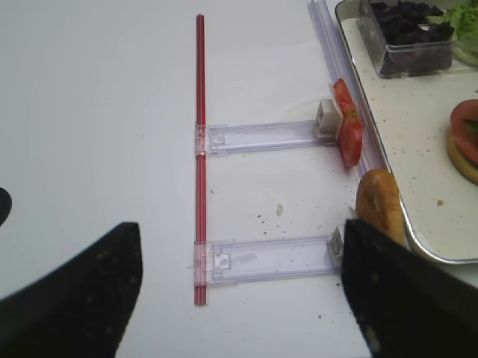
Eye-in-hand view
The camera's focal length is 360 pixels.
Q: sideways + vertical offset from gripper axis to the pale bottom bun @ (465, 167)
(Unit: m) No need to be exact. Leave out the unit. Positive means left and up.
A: (-0.20, -0.05)
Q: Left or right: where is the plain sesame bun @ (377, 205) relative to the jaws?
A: right
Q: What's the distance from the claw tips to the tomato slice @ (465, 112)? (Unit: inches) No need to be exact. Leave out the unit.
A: 12
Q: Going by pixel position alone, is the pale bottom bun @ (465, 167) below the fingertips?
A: no
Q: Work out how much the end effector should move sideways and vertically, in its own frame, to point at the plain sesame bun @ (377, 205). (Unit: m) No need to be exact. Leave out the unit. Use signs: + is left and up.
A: (-0.09, -0.05)
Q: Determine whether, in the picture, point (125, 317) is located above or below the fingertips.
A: below
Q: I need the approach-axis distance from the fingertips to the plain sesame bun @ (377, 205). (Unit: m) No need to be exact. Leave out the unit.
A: 0.12
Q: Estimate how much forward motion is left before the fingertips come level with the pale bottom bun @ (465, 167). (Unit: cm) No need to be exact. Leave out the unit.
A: 19
